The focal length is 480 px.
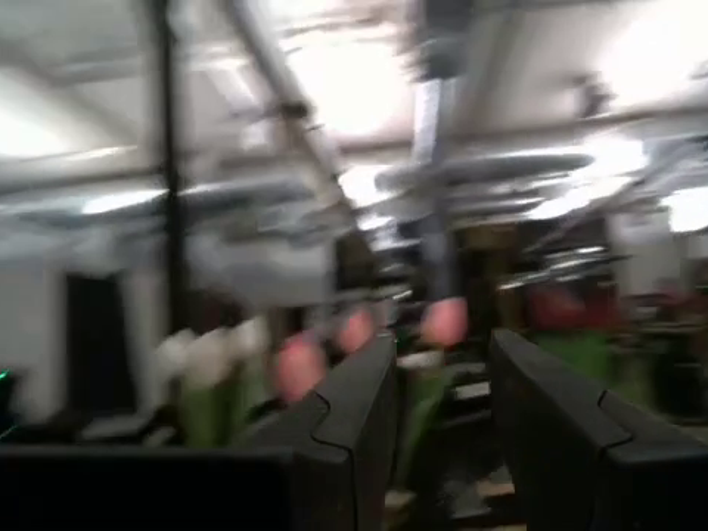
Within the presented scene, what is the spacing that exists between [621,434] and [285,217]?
218.58 inches

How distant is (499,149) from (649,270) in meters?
2.137

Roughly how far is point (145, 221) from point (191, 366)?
17.014 feet

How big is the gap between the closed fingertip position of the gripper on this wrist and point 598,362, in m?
0.392

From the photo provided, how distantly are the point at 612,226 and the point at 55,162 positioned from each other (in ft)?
18.750

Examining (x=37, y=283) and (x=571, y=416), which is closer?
(x=571, y=416)

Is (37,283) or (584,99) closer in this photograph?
(584,99)

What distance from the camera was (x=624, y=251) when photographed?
4.979 m

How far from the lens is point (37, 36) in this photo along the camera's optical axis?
9.603 ft

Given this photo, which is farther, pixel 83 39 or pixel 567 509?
pixel 83 39

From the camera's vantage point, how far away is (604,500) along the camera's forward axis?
2.27 inches

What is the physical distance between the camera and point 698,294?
14.208 ft

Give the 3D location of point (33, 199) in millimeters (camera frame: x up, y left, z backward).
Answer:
(628, 3051, -4846)

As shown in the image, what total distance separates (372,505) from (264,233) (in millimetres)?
5509

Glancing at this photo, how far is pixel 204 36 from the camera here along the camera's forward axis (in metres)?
2.787

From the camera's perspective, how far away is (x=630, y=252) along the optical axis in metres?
4.946

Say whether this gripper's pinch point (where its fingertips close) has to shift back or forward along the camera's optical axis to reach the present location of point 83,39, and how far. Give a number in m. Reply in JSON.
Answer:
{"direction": "forward", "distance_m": 2.847}

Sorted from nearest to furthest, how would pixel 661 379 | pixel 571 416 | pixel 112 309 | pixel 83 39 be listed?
pixel 571 416 < pixel 83 39 < pixel 112 309 < pixel 661 379

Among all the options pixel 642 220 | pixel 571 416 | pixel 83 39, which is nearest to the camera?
pixel 571 416

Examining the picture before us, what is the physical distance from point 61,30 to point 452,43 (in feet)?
7.385

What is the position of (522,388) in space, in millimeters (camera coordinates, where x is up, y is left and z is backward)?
(-22, -30, -83)

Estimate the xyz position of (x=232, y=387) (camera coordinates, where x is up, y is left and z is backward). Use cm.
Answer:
(-13.7, 13.6, -55.3)

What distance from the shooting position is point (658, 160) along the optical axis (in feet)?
14.559

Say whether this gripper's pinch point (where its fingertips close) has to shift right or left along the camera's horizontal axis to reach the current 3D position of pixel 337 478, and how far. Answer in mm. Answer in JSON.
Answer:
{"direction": "left", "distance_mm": 23}

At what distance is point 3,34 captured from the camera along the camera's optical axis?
2921 millimetres

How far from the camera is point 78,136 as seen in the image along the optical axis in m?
4.173

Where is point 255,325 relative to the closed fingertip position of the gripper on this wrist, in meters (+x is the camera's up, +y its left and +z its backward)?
(-0.054, 0.139, -0.489)
